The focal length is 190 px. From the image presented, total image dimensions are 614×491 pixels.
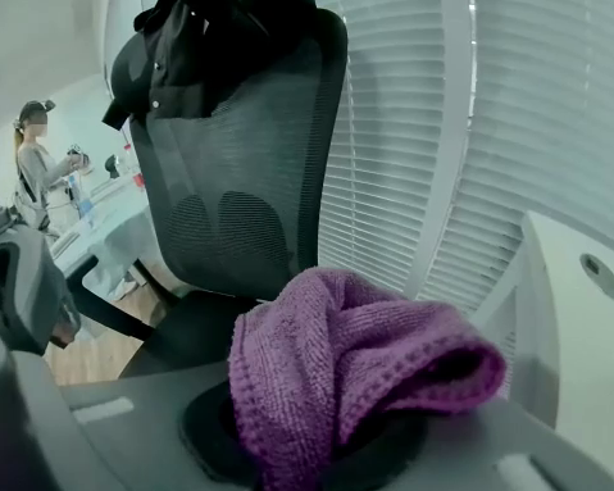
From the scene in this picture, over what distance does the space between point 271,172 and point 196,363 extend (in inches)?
17.23

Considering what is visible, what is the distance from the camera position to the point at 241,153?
30.1 centimetres

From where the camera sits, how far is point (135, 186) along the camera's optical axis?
675mm

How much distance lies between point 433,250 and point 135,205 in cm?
96.4

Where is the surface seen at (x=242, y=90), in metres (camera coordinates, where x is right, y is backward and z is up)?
(-0.102, -0.252, 0.246)

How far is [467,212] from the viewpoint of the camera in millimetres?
253

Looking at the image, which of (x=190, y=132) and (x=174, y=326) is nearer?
(x=190, y=132)

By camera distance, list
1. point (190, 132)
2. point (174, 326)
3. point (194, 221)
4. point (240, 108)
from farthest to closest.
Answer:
point (174, 326)
point (194, 221)
point (190, 132)
point (240, 108)

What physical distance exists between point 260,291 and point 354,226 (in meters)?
0.260

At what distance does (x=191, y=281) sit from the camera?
0.495 meters

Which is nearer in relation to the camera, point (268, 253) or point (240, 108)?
point (240, 108)

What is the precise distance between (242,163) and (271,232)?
130 mm

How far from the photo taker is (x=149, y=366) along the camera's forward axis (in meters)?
0.355

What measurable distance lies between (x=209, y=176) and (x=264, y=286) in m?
0.250

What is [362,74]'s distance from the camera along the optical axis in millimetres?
244

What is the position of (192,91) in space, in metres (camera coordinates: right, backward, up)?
(-0.179, -0.231, 0.241)

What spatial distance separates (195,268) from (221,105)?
37.4cm

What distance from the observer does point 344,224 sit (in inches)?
17.91

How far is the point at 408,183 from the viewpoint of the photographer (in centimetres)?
30.4

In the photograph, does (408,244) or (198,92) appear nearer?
(198,92)

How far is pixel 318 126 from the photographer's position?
0.251 metres

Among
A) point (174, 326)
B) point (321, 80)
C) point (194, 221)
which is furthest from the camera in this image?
point (174, 326)

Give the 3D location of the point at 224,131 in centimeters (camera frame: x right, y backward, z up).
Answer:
(-14.0, -29.0, 19.5)
